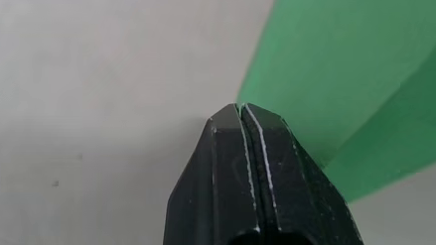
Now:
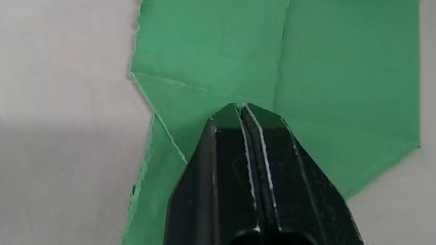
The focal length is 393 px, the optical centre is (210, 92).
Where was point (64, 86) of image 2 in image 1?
[167, 55]
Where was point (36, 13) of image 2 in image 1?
out of view
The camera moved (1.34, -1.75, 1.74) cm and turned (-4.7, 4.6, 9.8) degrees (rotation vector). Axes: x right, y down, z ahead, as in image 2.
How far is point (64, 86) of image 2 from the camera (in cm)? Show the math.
Same point in image 1: (167, 55)
Lens distortion: small
Corrected for the turn = (167, 55) rotated by (4.7, -4.6, -9.8) degrees = (126, 32)
Shift in x = 126 − 64 = 62 px
Pixels from centre = 126 − 210 = -84 px
Depth = (focal length × move right − pixels from centre × move ahead) / shift = (393 × 1.34 − (-84) × 1.74) / 62 = (526.62 − (-146.16)) / 62 = 672.78 / 62 = 10.9 cm
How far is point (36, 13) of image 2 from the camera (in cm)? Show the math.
Same point in image 1: out of view, so can't triangulate
Depth ≈ 11.7 cm
